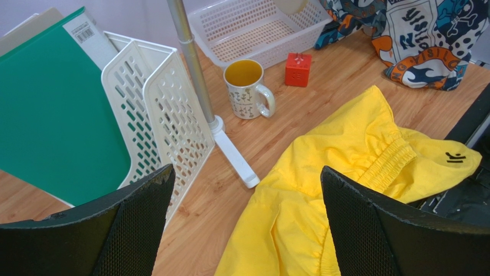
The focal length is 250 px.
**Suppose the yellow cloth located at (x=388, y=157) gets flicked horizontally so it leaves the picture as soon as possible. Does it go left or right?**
right

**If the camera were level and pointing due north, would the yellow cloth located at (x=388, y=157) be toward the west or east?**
east

